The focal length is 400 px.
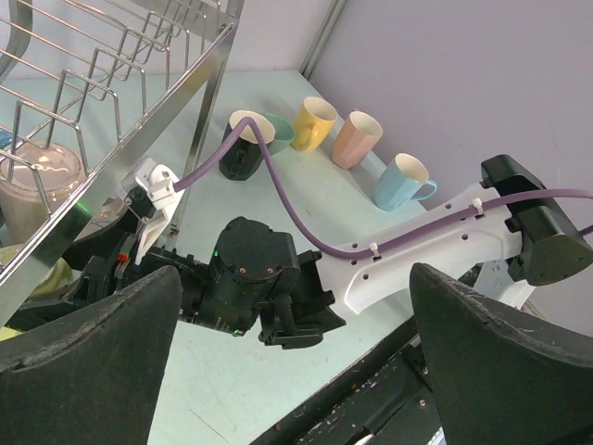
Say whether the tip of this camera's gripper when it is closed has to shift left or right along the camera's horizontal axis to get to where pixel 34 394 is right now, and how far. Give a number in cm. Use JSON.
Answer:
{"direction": "left", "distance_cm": 4.3}

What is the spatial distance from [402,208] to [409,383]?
1.348 feet

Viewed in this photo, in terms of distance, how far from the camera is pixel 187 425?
468 mm

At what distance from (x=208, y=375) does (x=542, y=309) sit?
741 mm

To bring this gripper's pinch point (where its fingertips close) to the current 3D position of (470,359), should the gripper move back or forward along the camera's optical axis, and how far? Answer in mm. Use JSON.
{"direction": "back", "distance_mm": 52}

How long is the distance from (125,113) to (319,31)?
0.581 metres

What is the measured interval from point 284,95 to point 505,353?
998 millimetres

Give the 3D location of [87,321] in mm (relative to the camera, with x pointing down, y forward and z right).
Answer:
(23, 92, -49)

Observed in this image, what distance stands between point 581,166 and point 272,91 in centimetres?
68.9

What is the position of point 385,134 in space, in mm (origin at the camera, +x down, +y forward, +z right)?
(-227, 1030, 231)

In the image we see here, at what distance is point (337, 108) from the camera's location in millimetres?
1119

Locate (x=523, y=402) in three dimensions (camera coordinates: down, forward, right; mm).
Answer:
(34, 75, 43)

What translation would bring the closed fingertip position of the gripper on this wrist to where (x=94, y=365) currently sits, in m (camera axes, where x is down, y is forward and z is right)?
(0.013, -0.063, -0.043)

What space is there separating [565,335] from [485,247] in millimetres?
284

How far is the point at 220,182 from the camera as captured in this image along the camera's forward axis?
73.3 cm

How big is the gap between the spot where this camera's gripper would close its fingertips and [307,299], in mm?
233

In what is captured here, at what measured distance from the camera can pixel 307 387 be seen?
0.558 meters

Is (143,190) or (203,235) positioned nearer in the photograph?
(143,190)

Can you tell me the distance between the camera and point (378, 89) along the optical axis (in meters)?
1.008

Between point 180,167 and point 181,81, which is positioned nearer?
point 181,81

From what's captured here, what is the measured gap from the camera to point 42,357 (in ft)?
0.229

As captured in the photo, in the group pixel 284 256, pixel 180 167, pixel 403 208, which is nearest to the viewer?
pixel 284 256

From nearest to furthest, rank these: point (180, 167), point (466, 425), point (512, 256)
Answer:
point (466, 425) → point (512, 256) → point (180, 167)

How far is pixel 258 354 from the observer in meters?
0.558

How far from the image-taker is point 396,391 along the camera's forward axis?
60.7 cm

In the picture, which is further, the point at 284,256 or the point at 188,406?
the point at 188,406

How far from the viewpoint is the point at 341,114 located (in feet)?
3.661
